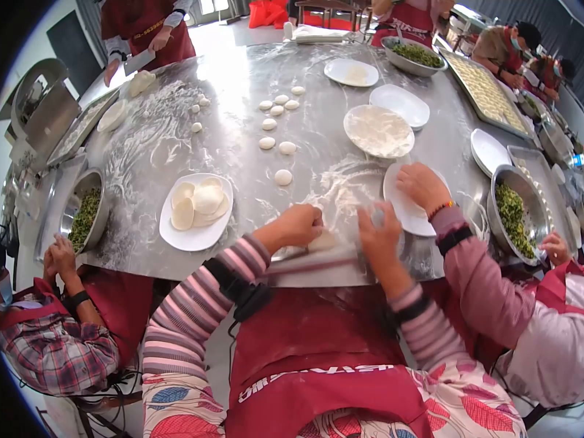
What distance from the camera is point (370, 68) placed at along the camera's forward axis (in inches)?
25.00

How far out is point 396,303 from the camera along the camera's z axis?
12.86 inches

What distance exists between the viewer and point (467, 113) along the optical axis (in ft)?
1.947

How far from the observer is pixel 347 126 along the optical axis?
48.1cm

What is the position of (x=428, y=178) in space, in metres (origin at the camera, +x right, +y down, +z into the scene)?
(0.262, -0.080, 0.370)

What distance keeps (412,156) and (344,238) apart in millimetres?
309

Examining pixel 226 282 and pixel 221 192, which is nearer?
pixel 226 282

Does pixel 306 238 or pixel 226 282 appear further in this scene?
pixel 306 238

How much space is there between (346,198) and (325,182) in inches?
2.33

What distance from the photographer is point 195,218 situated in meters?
0.457

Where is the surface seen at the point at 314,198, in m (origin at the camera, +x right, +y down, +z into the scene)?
(0.048, -0.044, 0.471)

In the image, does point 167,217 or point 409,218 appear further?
point 167,217

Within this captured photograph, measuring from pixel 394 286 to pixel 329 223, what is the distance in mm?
183

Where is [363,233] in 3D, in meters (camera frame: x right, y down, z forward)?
(0.111, 0.023, 0.338)

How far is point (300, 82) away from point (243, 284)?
2.116 ft

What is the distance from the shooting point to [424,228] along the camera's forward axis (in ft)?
1.356

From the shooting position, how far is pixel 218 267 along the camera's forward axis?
289 millimetres

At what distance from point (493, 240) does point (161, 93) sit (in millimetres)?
1262

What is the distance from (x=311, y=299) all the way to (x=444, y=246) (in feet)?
0.994

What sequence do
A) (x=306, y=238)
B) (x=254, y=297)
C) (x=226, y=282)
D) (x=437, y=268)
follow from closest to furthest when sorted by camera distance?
(x=226, y=282), (x=254, y=297), (x=306, y=238), (x=437, y=268)

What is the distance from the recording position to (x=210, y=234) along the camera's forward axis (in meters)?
0.450

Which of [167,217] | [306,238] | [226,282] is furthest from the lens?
[167,217]

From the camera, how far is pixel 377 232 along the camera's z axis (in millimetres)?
324
